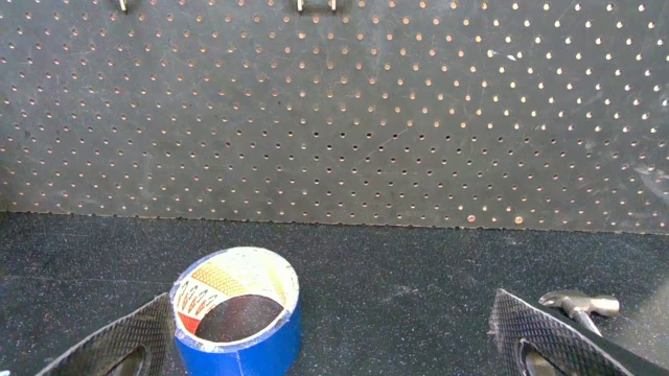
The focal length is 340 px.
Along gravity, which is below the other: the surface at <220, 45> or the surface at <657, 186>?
The surface at <657, 186> is lower.
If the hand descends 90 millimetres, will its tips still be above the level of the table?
yes
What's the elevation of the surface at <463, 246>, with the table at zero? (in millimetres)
It's 0 millimetres up.
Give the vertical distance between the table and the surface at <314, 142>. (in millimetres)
Its height is 95 millimetres.
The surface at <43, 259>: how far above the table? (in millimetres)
Its height is 0 millimetres.
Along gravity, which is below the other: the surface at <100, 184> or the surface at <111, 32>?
The surface at <100, 184> is lower.
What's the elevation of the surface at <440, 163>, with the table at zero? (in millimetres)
Its height is 77 millimetres.
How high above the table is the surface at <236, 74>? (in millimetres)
Its height is 158 millimetres.
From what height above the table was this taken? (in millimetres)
It's 230 millimetres up.
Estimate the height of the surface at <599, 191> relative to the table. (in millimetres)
Its height is 50 millimetres.
